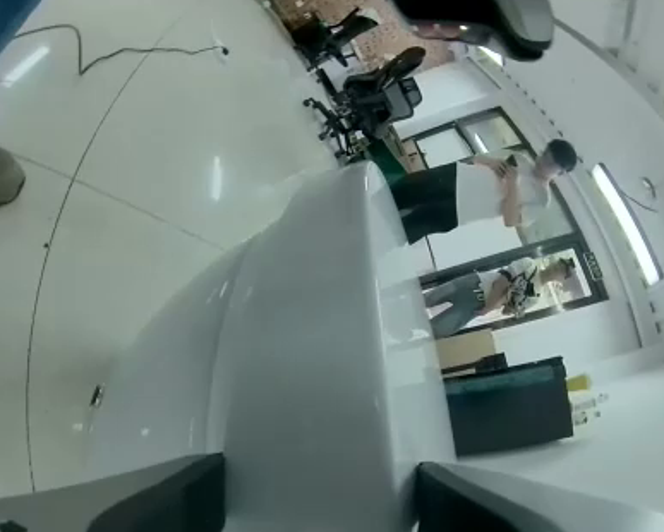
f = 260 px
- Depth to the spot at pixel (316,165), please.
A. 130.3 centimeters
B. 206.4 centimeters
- B
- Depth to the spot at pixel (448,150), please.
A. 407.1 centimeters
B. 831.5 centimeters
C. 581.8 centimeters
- A
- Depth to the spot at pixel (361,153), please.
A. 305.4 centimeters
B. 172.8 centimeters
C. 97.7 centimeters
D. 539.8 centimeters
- A
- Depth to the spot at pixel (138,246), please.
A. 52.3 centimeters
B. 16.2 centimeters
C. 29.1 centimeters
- A
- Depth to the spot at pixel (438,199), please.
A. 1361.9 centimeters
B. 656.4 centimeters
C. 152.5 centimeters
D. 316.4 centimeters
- C
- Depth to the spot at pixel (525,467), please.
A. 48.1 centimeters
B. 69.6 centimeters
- B
